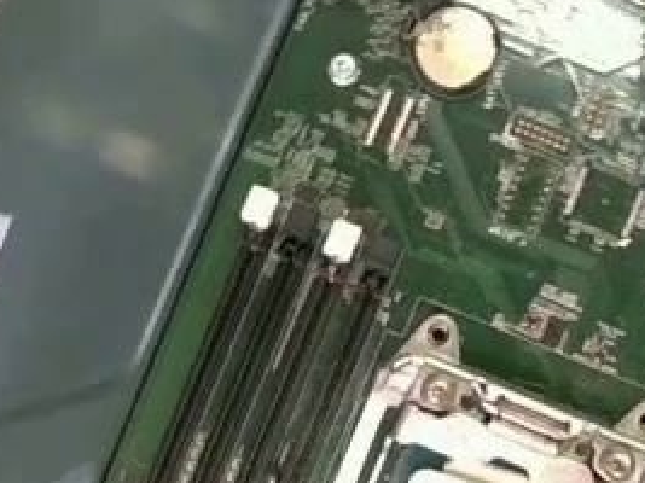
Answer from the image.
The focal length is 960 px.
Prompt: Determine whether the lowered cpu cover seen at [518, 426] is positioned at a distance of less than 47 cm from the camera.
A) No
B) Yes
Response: B

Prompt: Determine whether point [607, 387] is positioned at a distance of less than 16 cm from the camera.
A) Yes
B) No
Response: B

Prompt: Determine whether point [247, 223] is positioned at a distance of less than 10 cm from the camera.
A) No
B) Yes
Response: A

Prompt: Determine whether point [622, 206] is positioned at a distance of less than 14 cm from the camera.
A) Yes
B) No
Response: B

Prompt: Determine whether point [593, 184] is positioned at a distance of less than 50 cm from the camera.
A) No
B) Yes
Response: B

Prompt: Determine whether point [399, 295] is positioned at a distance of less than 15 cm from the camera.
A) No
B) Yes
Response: A

